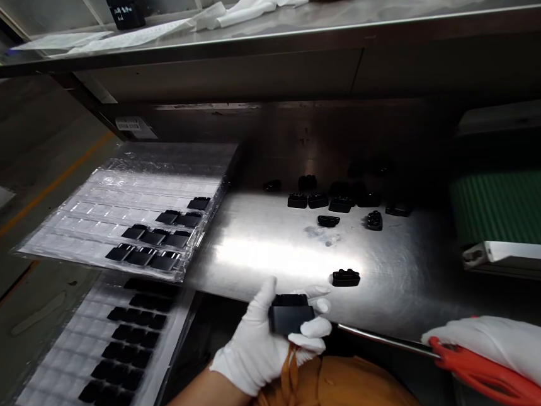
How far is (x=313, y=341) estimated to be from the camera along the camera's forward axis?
0.193 meters

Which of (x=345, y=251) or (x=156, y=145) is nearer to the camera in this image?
(x=345, y=251)

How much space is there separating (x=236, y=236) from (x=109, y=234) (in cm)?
31.9

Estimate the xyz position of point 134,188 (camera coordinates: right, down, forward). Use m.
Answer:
(-0.402, -0.058, 0.567)

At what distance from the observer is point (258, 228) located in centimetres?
52.7

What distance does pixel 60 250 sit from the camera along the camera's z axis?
449 mm

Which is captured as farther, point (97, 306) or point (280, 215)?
point (97, 306)

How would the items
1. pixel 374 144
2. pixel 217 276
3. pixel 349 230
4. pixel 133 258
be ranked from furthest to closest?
pixel 374 144 → pixel 349 230 → pixel 217 276 → pixel 133 258

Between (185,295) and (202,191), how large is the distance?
529mm

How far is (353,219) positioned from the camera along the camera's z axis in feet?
1.749

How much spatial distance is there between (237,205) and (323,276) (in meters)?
0.340

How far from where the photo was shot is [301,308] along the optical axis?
0.749 ft

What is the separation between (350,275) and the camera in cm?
40.7

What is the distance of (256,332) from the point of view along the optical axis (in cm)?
20.6

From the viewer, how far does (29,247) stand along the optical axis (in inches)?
18.50

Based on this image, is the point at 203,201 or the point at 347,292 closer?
the point at 347,292

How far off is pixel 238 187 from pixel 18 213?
2632 millimetres

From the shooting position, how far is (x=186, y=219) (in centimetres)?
47.3

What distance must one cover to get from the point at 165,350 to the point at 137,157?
2.788 ft

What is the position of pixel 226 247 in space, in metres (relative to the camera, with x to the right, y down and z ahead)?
(-0.114, 0.153, 0.499)

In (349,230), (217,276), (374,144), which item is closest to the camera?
(217,276)

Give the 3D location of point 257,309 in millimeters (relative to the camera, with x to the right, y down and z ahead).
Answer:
(-15, 158, 213)

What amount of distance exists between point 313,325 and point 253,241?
31.3 cm
